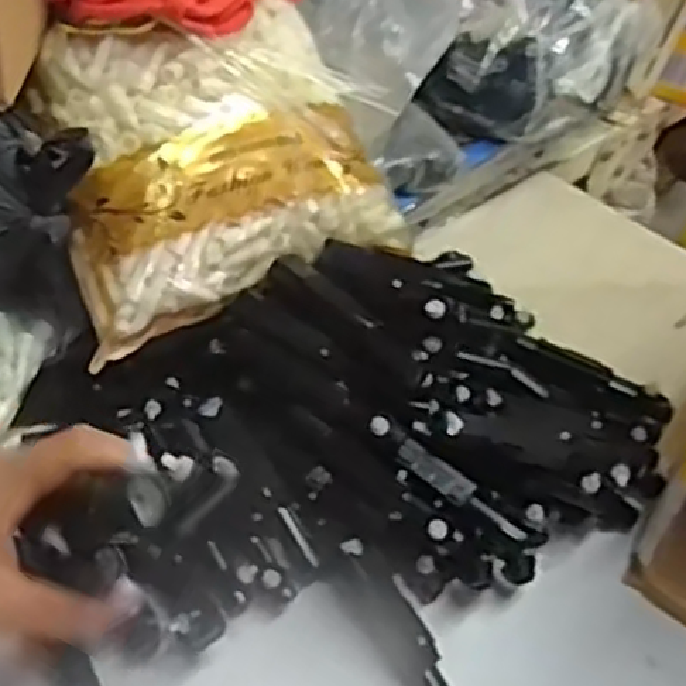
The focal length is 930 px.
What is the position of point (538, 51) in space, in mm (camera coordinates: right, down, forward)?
(147, -225, 751)

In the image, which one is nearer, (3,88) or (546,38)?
(3,88)

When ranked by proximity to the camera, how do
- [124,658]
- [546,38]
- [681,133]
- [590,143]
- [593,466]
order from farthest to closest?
1. [681,133]
2. [590,143]
3. [546,38]
4. [593,466]
5. [124,658]

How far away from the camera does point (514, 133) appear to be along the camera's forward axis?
0.78 m

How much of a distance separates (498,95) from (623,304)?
7.75 inches

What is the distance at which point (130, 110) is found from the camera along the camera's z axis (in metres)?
0.56

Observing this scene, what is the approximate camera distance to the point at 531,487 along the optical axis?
59.6cm

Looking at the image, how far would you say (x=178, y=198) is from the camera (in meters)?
0.54

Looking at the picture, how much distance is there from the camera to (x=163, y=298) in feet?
1.81

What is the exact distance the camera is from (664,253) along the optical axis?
2.783ft

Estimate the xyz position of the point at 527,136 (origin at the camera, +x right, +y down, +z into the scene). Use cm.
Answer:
(14.6, -16.8, 78.7)

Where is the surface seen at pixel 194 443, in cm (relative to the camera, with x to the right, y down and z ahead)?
(-9.0, 6.1, 55.2)

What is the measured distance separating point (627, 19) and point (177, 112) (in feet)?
1.45

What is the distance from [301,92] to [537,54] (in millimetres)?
245

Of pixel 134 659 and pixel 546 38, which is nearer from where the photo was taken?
pixel 134 659

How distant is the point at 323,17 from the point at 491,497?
13.63 inches

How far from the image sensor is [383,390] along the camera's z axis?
0.53 meters

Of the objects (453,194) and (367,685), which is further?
(453,194)

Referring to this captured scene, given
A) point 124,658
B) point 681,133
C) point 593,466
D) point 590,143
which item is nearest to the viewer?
point 124,658

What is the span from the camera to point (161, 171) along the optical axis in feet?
1.77

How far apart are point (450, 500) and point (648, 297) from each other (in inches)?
13.67

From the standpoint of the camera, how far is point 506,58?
0.75 meters
